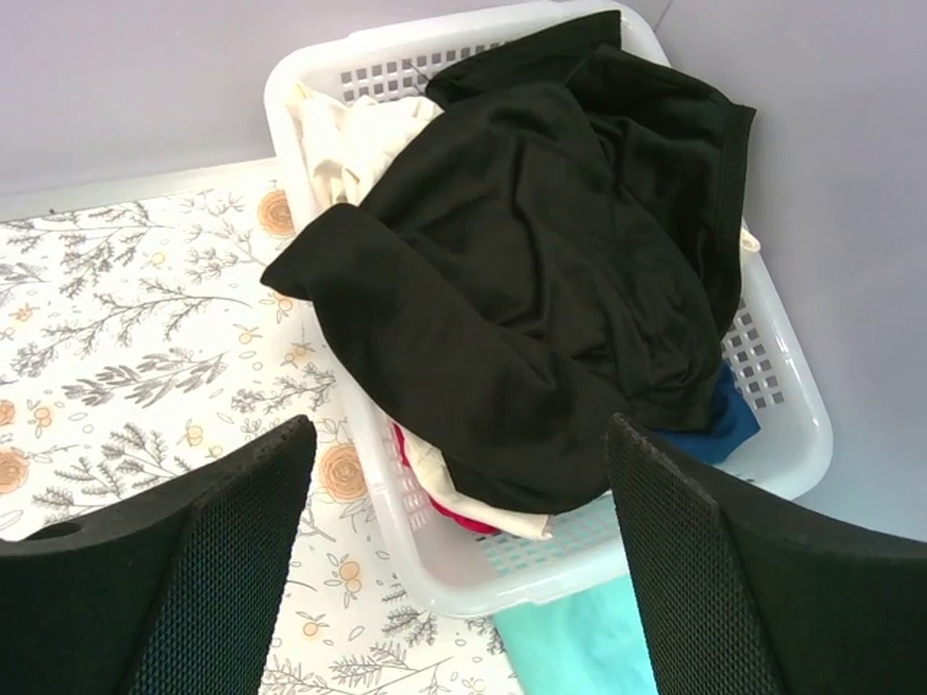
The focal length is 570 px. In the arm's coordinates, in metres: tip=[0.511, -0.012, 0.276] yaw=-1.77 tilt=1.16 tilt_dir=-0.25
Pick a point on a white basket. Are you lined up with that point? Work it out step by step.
White basket: pixel (458, 572)
Spot straight below the gripper: (425, 478)
Gap right in the image ≈ 0.017 m
Gap up in the image ≈ -0.051 m
Image right, in the arm's axes = (cos(yaw), sin(yaw)) = (cos(-1.77), sin(-1.77)) = (-0.198, -0.980)
Image up, in the arm's axes = (-sin(yaw), cos(yaw)) = (0.980, -0.198)
Move = gap right × image right + gap up × image up = 0.017 × (-0.198, -0.980) + (-0.051) × (0.980, -0.198) = (-0.053, -0.007) m
Target = tip + move = (0.511, -0.012) + (-0.053, -0.007) = (0.458, -0.019) m
Distance to move = √((-0.053)² + (-0.007)²) = 0.053 m
Lined up (within 0.02 m)? 0.053 ≥ 0.02, so no
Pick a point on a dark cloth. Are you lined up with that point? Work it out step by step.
Dark cloth: pixel (500, 296)
Spot straight below the gripper: (425, 478)
Gap right in the image ≈ 0.037 m
Gap up in the image ≈ 0.096 m
Image right, in the arm's axes = (cos(yaw), sin(yaw)) = (cos(-1.77), sin(-1.77)) = (-0.198, -0.980)
Image up, in the arm's axes = (-sin(yaw), cos(yaw)) = (0.980, -0.198)
Move = gap right × image right + gap up × image up = 0.037 × (-0.198, -0.980) + 0.096 × (0.980, -0.198) = (0.087, -0.055) m
Target = tip + move = (0.511, -0.012) + (0.087, -0.055) = (0.598, -0.067) m
Distance to move = √(0.087² + (-0.055)²) = 0.103 m
Lined up (within 0.02 m)? 0.103 ≥ 0.02, so no
